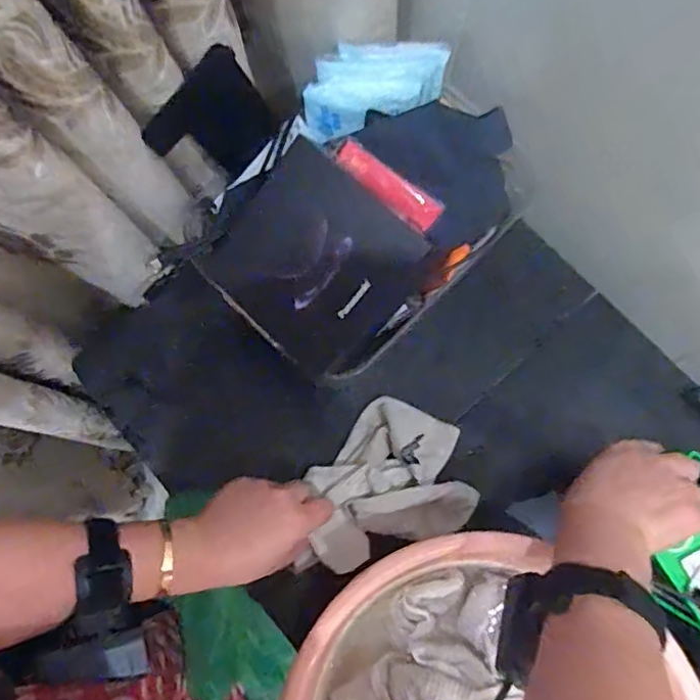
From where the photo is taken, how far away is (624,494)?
1.281ft

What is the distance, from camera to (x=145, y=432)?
0.537 metres

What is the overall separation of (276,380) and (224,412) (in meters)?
0.057

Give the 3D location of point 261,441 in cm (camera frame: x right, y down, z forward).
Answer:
(-8.3, 8.6, 53.9)

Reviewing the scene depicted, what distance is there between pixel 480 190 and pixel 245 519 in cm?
31.0

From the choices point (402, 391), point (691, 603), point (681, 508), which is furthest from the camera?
point (402, 391)

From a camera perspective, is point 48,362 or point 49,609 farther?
point 48,362

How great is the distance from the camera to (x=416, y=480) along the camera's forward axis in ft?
1.664

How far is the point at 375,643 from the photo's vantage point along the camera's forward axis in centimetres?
49.1

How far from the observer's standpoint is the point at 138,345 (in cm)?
54.8

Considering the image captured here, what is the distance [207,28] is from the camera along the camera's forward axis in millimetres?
372

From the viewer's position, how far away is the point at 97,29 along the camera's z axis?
1.042 feet

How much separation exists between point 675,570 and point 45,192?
517mm

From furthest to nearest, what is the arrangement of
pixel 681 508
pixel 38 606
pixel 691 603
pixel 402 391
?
pixel 402 391 > pixel 691 603 > pixel 681 508 > pixel 38 606

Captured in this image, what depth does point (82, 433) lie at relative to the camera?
0.598 m

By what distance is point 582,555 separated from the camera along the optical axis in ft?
1.197

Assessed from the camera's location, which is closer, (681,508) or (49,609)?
(49,609)

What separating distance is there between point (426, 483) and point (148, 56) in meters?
0.379

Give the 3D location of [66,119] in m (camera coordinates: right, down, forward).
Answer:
(-0.166, -0.135, 0.336)

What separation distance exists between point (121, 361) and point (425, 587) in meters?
0.339

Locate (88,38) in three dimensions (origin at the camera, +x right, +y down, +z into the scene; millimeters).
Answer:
(-149, -177, 327)

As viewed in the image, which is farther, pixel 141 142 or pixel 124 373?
pixel 124 373

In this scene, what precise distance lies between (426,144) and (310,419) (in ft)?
0.842
